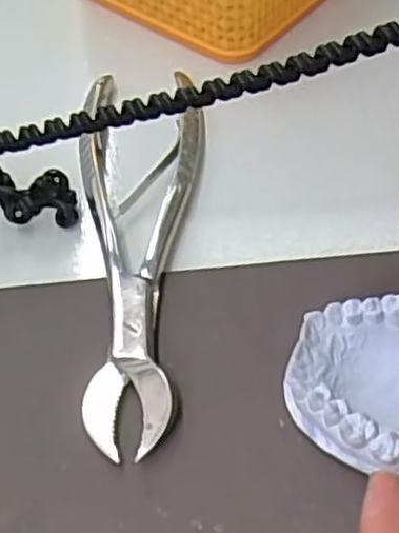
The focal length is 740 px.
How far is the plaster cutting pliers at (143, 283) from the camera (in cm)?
30.4
